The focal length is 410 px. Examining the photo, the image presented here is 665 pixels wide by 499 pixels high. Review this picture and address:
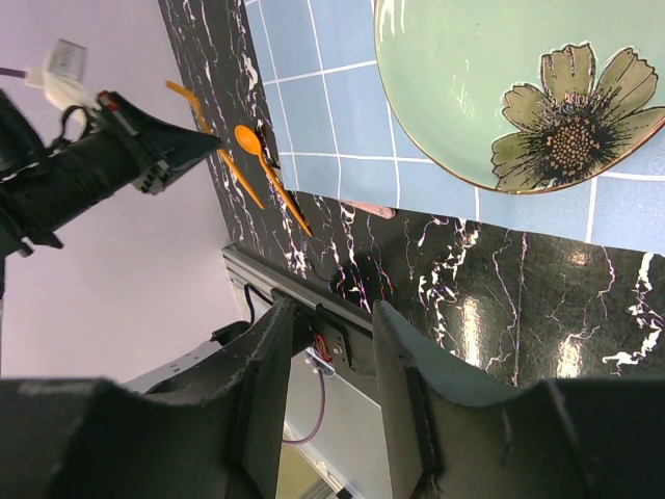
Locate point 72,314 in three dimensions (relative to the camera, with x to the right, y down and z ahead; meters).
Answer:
(-0.472, 0.108, 0.720)

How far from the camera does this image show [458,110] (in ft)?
0.94

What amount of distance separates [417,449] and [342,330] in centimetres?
50.8

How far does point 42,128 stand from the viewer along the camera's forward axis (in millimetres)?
615

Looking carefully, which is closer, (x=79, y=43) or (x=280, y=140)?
(x=280, y=140)

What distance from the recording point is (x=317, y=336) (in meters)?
0.64

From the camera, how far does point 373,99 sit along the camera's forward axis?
0.36m

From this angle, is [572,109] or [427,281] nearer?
[572,109]

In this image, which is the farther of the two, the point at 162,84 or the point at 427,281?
the point at 162,84

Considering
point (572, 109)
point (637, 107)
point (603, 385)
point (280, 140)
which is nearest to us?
point (603, 385)

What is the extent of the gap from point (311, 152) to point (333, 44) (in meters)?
0.12

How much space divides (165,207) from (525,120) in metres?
0.68

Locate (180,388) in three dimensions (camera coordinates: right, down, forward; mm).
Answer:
(-28, 24, 72)

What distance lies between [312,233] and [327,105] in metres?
0.18

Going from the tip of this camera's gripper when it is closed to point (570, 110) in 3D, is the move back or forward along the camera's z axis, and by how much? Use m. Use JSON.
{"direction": "forward", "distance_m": 0.081}

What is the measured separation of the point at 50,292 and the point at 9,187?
42.4cm

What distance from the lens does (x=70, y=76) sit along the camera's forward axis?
1.251 ft

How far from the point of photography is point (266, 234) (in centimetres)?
65.5

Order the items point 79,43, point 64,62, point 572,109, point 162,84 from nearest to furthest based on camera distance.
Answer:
point 572,109
point 64,62
point 79,43
point 162,84

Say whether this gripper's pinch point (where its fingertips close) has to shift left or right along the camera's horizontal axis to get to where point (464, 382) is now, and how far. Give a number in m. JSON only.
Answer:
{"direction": "right", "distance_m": 0.026}

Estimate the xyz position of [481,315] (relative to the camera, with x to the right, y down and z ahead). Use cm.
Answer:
(13.0, 5.5, 36.4)

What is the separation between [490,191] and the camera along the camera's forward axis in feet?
0.99

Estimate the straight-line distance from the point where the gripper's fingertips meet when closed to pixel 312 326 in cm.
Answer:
50.1

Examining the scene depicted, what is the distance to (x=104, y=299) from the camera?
74.7 cm

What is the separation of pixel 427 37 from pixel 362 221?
205 millimetres

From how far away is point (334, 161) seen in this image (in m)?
0.44

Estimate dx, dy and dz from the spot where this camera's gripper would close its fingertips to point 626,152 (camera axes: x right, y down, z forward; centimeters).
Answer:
(14.9, -7.1, 5.5)
